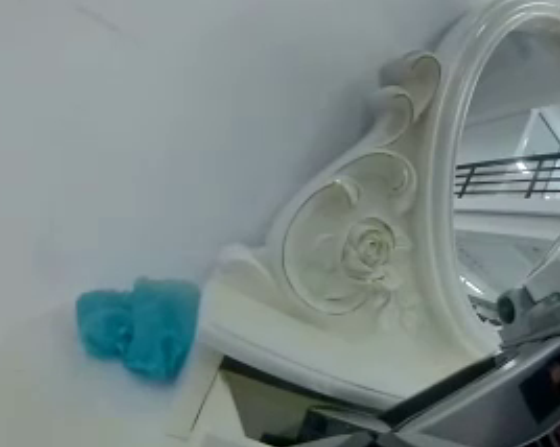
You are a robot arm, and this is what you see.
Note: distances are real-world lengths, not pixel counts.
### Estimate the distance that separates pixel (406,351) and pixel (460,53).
about 37.5 centimeters

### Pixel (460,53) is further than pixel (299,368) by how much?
about 15.6 centimeters

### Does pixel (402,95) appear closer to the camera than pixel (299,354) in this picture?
nope

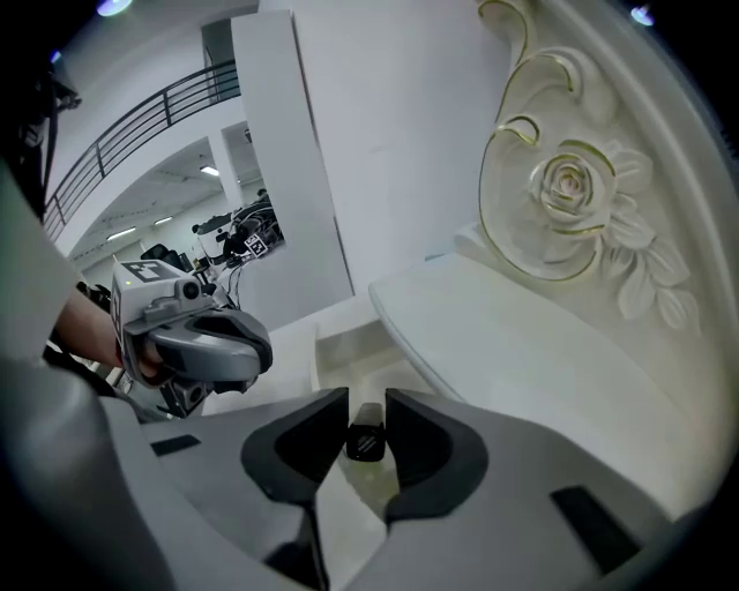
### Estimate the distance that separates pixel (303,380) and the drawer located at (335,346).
about 8.5 centimeters

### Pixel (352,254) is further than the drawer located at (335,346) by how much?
about 56.9 centimeters

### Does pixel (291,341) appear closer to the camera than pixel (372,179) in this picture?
yep

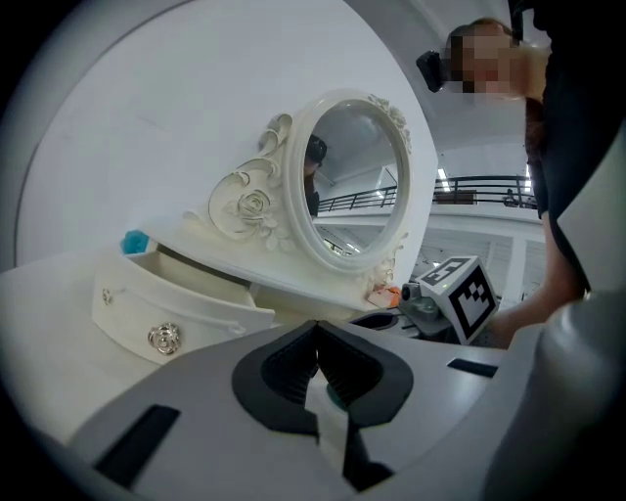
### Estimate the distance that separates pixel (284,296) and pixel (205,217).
about 24.7 centimeters

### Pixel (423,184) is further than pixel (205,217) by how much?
about 44.7 centimeters

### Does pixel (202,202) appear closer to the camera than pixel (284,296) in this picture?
yep

